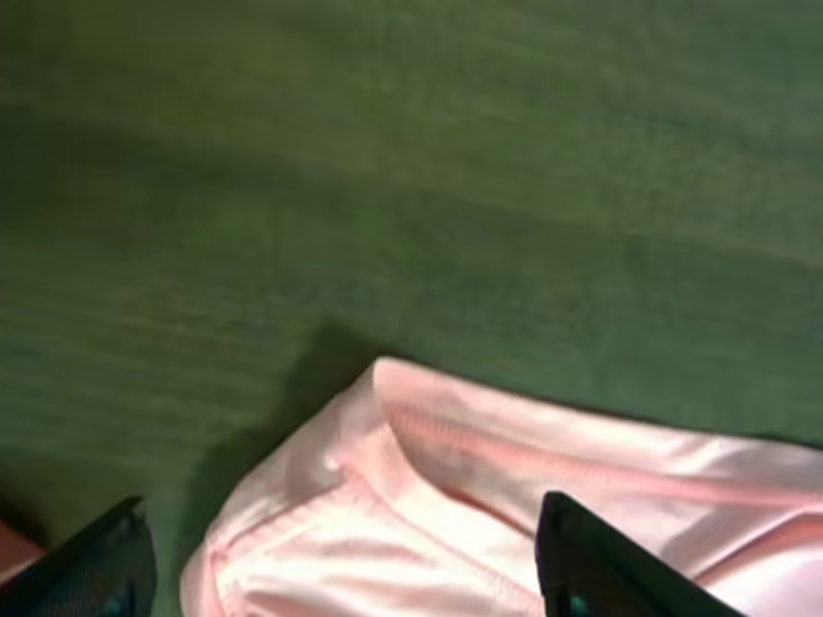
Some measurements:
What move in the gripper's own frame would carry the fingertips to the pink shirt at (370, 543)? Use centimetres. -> Right: 0.7 cm, then down: 6.5 cm, then forward: 5.7 cm
